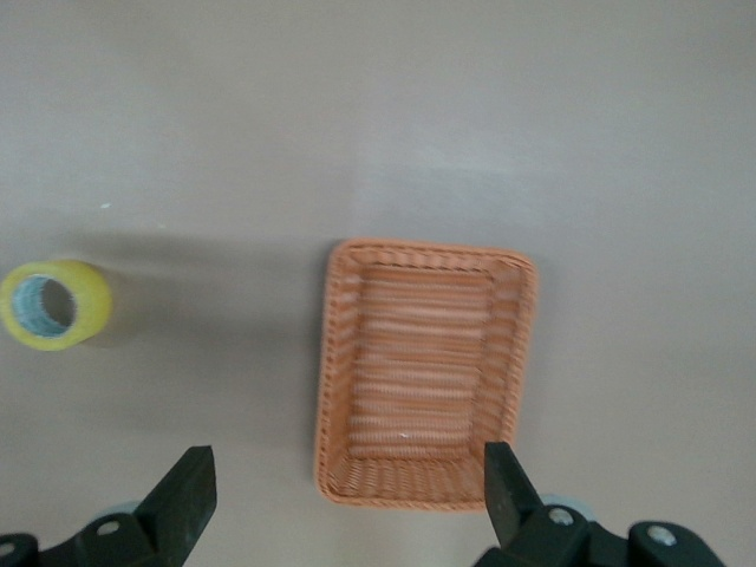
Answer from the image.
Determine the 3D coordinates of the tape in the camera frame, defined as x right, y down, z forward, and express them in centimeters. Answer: (-36.1, 3.1, 54.9)
